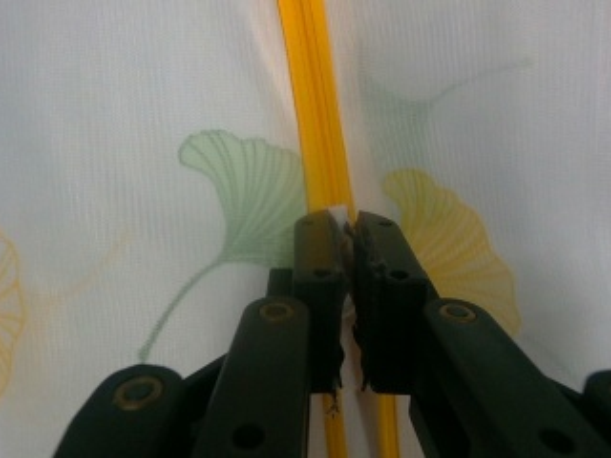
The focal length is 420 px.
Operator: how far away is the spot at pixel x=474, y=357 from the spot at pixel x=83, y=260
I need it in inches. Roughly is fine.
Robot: 4in
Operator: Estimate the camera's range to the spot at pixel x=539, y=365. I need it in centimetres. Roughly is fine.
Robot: 12cm
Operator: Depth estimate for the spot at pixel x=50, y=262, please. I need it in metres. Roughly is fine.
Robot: 0.11m
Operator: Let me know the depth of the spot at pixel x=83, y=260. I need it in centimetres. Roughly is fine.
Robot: 11cm
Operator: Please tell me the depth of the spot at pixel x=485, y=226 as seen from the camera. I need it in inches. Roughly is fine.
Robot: 5in
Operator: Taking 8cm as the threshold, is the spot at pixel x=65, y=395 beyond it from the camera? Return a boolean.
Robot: true
